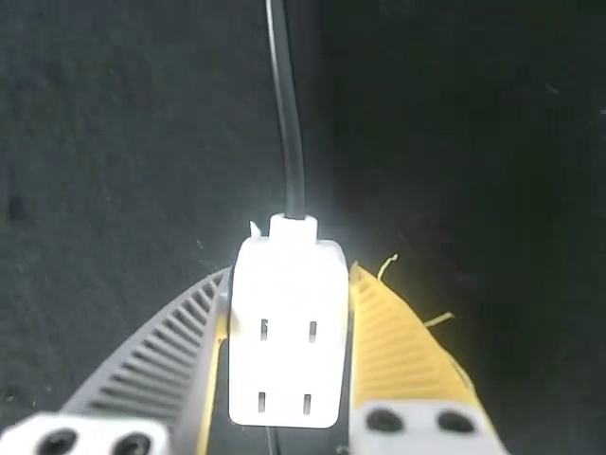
Q1. is the spot at <478, 33> further away than 6 cm from cam
A1. Yep

Q2. Along the viewing direction, how far away is the white socket block at <287, 331>?
A2. Close to 11.8 cm.

Q3. the black desk at <113, 114> or the spot at <206, 227> nearer to camera
A3. Going with the black desk at <113, 114>.

Q4. For my depth test, please say which of the spot at <592, 417> and the spot at <589, 224> is the farther object.
A4. The spot at <592, 417> is further away.

Q5. The spot at <251, 434> is how far from the camera?
A5. The depth is 24.1 cm.

